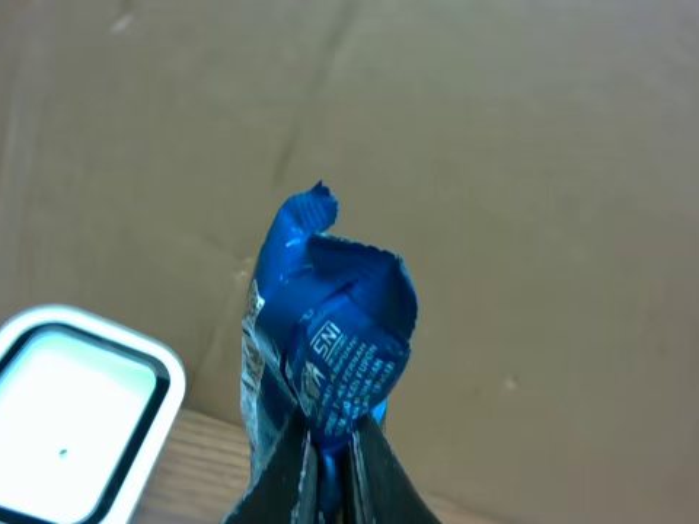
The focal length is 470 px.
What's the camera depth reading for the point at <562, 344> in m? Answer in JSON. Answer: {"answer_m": 0.304}
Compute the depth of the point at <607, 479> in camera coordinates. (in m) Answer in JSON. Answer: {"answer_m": 0.361}
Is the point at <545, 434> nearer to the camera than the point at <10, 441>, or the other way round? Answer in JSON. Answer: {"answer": "point at <10, 441>"}
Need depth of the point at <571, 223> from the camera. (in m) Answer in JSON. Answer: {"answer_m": 0.266}
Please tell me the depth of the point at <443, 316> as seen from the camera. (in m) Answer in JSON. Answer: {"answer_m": 0.295}
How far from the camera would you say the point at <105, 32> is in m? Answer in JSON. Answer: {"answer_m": 0.222}
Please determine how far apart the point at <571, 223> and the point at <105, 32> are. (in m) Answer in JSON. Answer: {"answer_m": 0.261}
